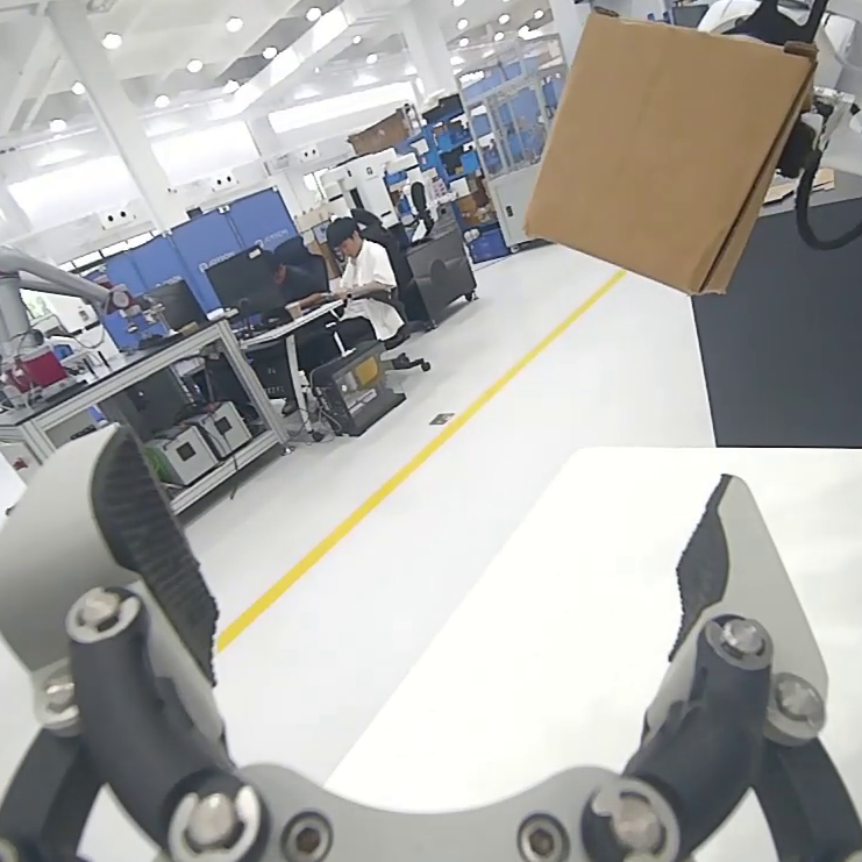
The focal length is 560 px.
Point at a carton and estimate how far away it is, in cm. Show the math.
Position in the image: (664, 149)
Endpoints: (561, 100), (772, 177)
Size in pixels = sqrt((772 - 561)^2 + (177 - 100)^2) = 225 px
Physical size: about 7.9 cm
Distance from the camera = focal length * physical size / size in pixels = 560 * 7.9 / 225 = 19.7 cm
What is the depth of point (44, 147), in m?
6.397
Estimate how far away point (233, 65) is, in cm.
667.8
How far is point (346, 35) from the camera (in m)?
6.502
